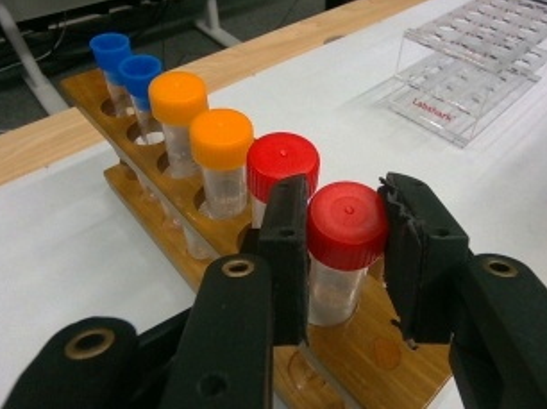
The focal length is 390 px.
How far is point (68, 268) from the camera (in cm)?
23.4
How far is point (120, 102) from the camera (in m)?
0.193
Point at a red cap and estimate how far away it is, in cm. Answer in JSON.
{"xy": [347, 225], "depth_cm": 9.0}
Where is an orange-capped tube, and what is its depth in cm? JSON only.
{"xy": [220, 127], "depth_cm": 12.8}
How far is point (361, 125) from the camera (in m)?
0.340
